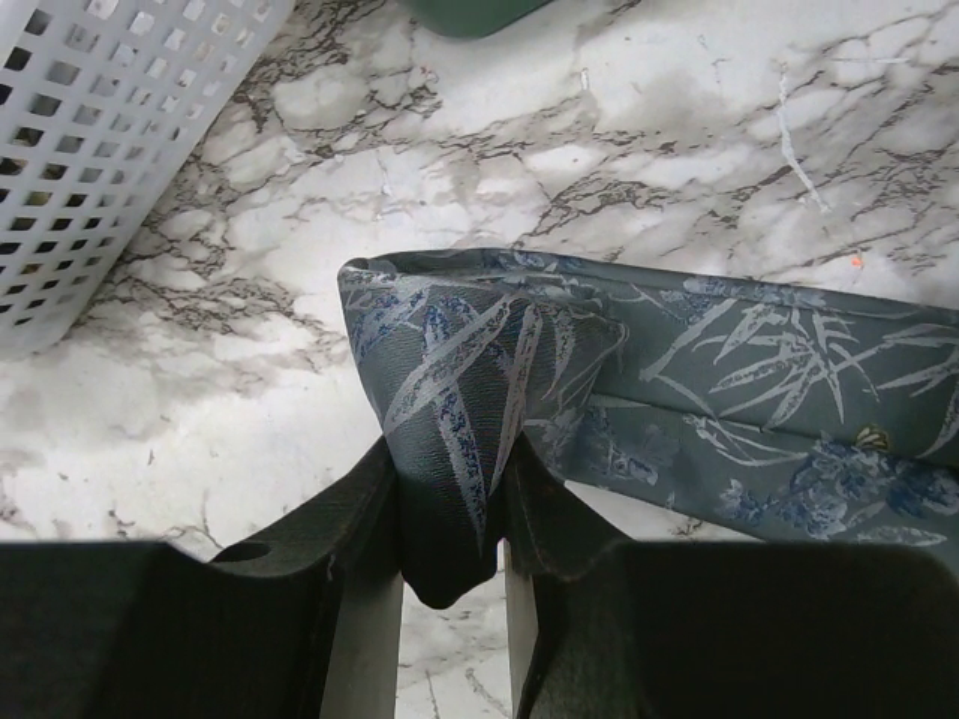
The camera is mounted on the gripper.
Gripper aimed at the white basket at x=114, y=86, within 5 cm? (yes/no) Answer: No
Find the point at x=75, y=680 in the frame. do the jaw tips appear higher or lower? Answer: Higher
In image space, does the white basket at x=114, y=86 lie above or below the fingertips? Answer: Above
